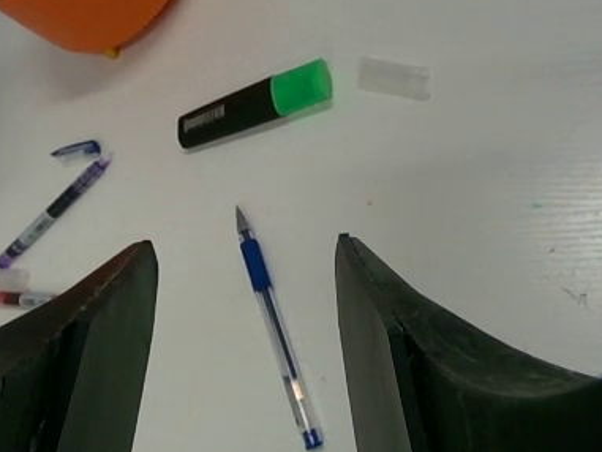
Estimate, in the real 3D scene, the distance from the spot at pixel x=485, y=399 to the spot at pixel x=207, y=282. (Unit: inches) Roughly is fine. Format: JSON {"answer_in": 13}
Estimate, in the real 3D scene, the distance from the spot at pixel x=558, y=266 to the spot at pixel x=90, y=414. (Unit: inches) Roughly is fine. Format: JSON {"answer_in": 9}
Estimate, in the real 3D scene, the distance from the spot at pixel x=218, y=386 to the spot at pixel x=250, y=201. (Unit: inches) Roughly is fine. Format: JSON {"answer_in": 4}
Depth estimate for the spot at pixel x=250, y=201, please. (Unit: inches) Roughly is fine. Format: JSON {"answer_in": 14}
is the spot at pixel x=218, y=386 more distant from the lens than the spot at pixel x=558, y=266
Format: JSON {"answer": true}
